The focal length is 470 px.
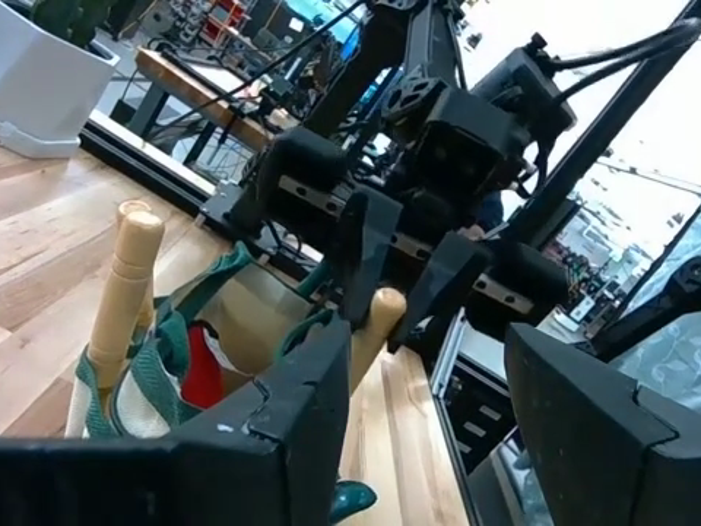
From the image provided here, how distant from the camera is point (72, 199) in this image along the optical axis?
559 mm

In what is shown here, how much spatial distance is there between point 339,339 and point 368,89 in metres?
0.571

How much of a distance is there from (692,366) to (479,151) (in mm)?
2238

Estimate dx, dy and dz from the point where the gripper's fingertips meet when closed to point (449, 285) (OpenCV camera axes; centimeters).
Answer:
(3.6, -0.8, 14.7)

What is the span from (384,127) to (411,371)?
442 millimetres

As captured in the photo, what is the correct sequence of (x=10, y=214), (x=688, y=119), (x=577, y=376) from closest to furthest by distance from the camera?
(x=577, y=376), (x=10, y=214), (x=688, y=119)

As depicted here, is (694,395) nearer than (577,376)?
No

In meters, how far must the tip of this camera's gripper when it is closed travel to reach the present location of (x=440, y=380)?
0.656

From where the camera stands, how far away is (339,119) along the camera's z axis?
63.5 centimetres

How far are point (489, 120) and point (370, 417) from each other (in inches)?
15.42

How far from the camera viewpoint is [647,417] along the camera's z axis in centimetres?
6.0

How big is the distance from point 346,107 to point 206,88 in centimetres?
126.3

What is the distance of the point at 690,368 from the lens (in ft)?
6.312

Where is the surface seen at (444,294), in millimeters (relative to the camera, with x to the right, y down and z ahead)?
(52, 17, 255)

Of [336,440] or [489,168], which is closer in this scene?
[336,440]

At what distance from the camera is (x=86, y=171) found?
2.088ft

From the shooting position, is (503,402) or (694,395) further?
(694,395)

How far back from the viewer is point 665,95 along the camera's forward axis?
139.82 inches

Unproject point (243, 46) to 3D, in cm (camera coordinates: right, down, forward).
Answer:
(-107.4, -218.8, 485.7)

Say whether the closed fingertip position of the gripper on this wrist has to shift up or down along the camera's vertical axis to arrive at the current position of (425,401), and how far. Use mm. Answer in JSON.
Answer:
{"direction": "down", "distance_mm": 180}

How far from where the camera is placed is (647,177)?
398.0 cm

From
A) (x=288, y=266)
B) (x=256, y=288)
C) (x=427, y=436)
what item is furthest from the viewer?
(x=288, y=266)

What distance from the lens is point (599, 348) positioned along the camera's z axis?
2.685 feet

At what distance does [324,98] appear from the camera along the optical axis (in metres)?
0.629

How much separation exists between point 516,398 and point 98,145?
0.738 meters

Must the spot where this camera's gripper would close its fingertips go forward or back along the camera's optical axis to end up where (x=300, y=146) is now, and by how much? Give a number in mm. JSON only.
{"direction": "forward", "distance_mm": 160}

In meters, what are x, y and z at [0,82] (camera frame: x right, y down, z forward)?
(-0.373, -0.193, 0.531)
